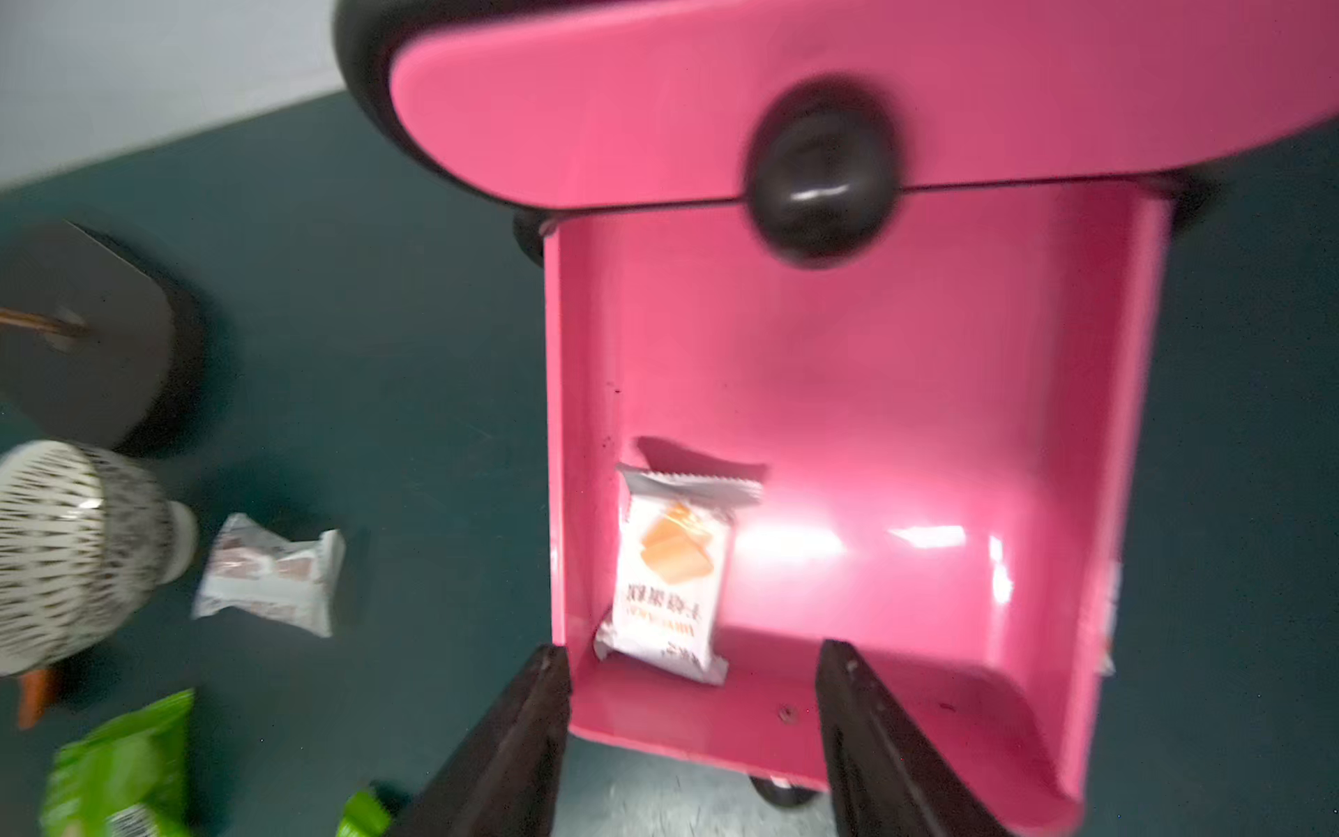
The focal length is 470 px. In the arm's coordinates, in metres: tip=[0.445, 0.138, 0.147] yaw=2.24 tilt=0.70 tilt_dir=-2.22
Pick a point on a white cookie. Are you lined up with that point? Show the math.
White cookie: at (669, 573)
Going straight down, the gripper lands at: (729, 599)
Offset right in the picture ≈ -0.021 m
Offset up in the picture ≈ 0.010 m
Picture right, in the arm's axes = (cos(yaw), sin(yaw)) = (cos(2.24), sin(2.24)) = (-0.620, 0.784)
Picture up, in the arm's axes = (-sin(yaw), cos(yaw)) = (-0.784, -0.620)
Move = offset right · picture right + offset up · picture up = -0.021 · (-0.620, 0.784) + 0.010 · (-0.784, -0.620) = (0.005, -0.023) m
New position = tip + move = (0.445, 0.138) + (0.005, -0.023) = (0.450, 0.115) m
Length of the move = √(0.005² + (-0.023)²) = 0.024 m
Lined up (within 0.02 m)? 0.024 ≥ 0.02, so no
